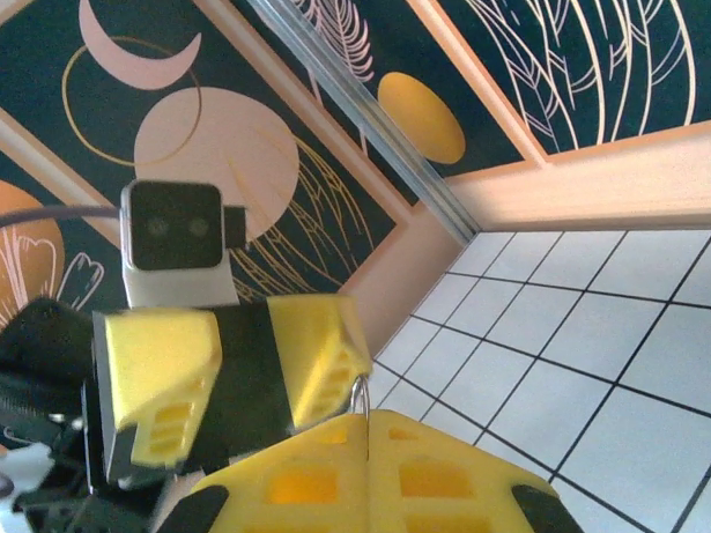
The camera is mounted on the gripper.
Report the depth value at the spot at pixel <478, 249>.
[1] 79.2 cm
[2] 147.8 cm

[1] 79.2 cm

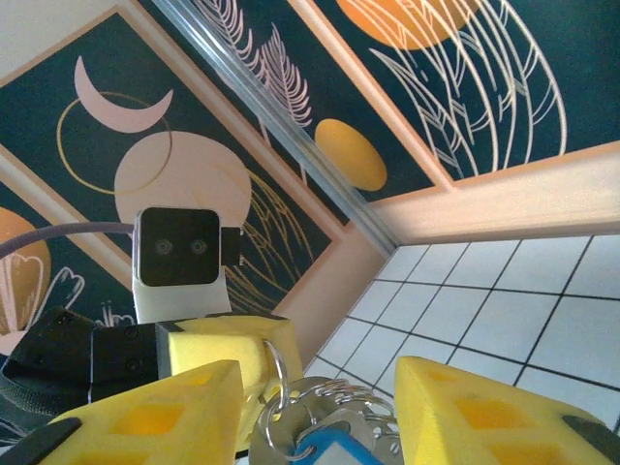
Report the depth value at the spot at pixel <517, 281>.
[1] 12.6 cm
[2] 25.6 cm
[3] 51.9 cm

[3] 51.9 cm

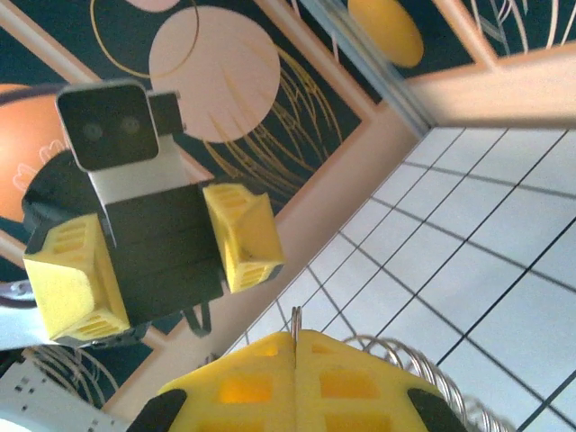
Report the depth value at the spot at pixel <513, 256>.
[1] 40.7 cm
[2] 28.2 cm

[1] 40.7 cm

